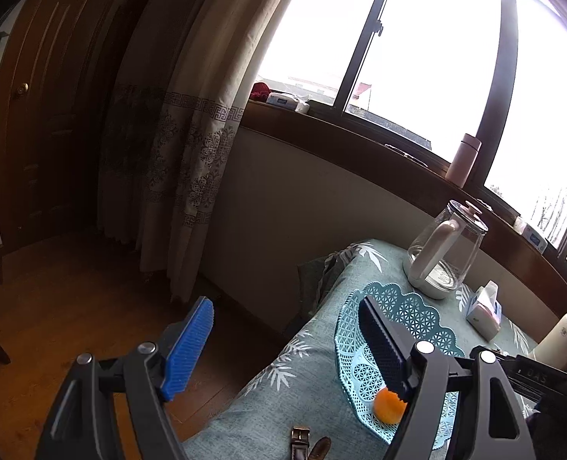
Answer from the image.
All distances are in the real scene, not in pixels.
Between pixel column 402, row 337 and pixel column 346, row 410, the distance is 17 cm.
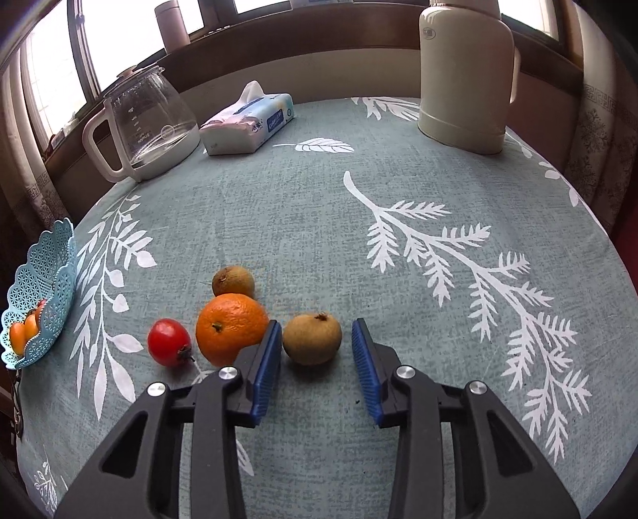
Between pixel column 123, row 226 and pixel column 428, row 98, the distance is 42 cm.
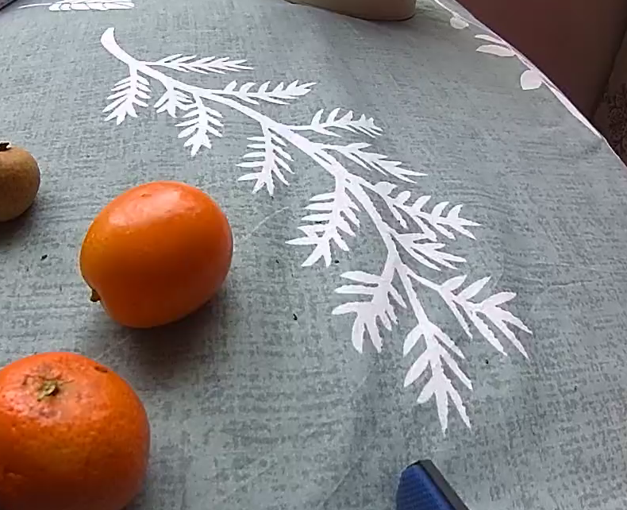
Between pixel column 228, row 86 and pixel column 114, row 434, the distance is 18 cm.
